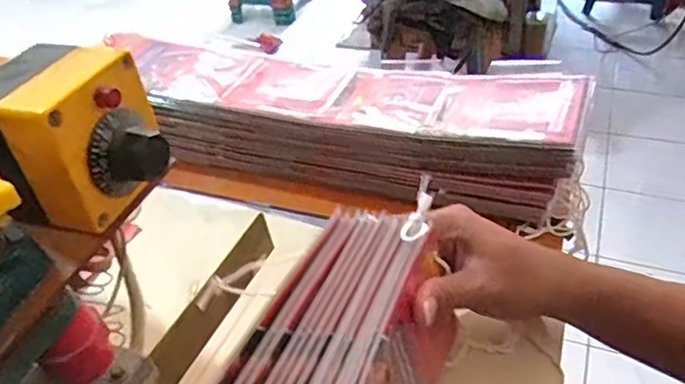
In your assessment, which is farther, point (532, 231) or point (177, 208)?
point (177, 208)

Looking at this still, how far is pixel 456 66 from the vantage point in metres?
1.813

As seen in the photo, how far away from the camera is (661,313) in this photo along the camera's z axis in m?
0.407

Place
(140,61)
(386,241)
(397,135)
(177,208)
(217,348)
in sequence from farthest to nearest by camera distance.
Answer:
(140,61), (177,208), (397,135), (217,348), (386,241)

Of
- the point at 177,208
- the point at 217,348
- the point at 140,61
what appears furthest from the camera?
the point at 140,61

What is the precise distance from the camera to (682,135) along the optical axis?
1.991 meters

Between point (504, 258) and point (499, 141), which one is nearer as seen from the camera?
point (504, 258)

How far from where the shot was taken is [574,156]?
0.468 metres

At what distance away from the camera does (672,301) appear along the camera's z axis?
40.9 centimetres

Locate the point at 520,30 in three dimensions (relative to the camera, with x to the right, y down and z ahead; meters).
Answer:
(0.796, -0.728, 2.624)

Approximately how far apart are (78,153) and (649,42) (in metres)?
2.692

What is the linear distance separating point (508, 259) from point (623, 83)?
2.158m

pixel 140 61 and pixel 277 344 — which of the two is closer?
pixel 277 344

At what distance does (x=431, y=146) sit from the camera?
51.6 cm

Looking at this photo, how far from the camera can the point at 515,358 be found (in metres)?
0.430

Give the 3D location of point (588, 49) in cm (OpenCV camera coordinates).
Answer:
(112.8, -65.4, 268.6)

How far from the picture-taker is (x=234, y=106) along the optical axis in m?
0.594

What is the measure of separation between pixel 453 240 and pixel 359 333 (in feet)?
0.349

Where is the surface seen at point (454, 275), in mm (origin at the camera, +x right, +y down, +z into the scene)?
(74, 55, 386)

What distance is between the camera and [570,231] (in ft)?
1.753

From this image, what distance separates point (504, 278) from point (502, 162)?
0.140m

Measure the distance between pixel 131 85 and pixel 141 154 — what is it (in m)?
0.038

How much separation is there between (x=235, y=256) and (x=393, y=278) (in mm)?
206
